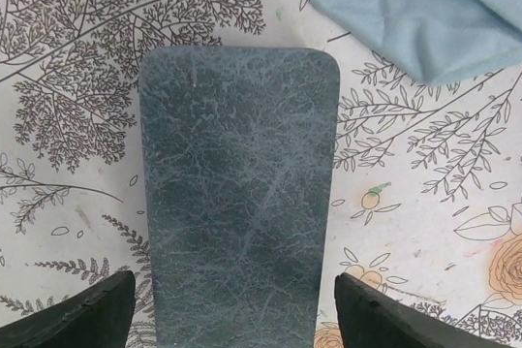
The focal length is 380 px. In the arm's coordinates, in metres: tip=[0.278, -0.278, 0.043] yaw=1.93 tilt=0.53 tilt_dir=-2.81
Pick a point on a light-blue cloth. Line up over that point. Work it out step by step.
Light-blue cloth: at (444, 39)
Going straight down, the gripper lands at: (232, 280)
Error right in the picture ≈ 0.076 m
Error up in the picture ≈ 0.090 m
Picture right, in the arm's axes = (cos(yaw), sin(yaw)) = (cos(1.93), sin(1.93)) = (-0.352, 0.936)
Picture up, in the arm's axes = (-sin(yaw), cos(yaw)) = (-0.936, -0.352)
Move = error right × picture right + error up × picture up = 0.076 × (-0.352, 0.936) + 0.090 × (-0.936, -0.352) = (-0.111, 0.039) m
Goal = tip + move = (0.278, -0.278) + (-0.111, 0.039) = (0.167, -0.239) m
Distance to move = √((-0.111)² + 0.039²) = 0.118 m
Lined up to begin with (within 0.02 m)? 0.118 ≥ 0.02, so no
